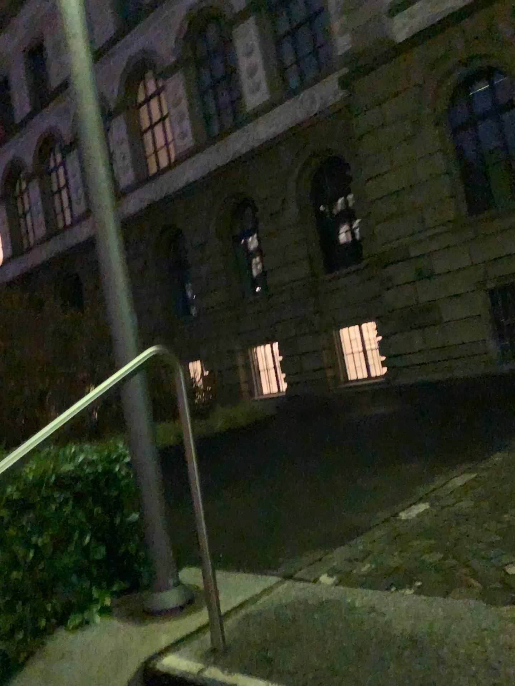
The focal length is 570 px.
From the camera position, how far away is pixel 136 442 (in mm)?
2303

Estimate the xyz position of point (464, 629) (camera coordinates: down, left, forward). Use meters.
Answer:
(0.86, -0.61, 1.67)

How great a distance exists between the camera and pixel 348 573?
2.27 metres

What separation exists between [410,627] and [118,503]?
138 centimetres

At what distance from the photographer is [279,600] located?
2.14 m

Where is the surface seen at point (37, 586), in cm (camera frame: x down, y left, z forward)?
(99, 86, 225)

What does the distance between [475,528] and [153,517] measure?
4.55 ft

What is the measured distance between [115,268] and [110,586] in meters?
1.37

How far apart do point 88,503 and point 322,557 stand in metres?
1.06

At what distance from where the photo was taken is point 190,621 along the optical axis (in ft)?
6.86

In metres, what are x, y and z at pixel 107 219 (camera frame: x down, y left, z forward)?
(-0.47, 0.60, 2.32)

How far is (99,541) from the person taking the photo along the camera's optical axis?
248 cm

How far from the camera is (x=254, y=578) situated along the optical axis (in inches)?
95.0

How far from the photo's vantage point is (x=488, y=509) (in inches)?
107

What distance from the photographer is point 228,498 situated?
4320mm

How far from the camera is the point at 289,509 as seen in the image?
141 inches
